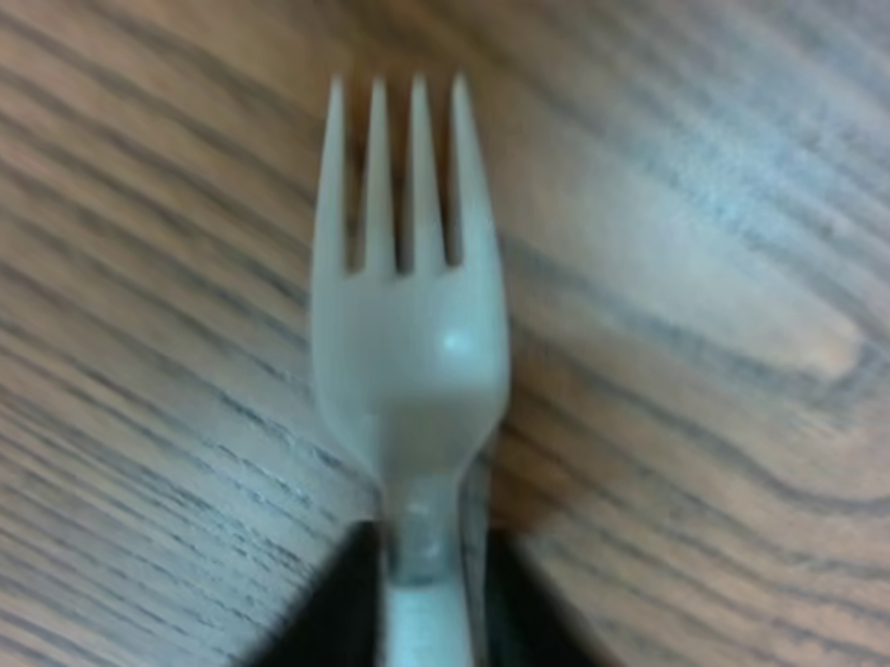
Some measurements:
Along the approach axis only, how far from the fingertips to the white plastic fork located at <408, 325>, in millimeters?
7 millimeters.
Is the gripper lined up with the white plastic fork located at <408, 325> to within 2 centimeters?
No.
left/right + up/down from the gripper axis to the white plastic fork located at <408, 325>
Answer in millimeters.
Left by 3 millimeters / up by 36 millimeters.
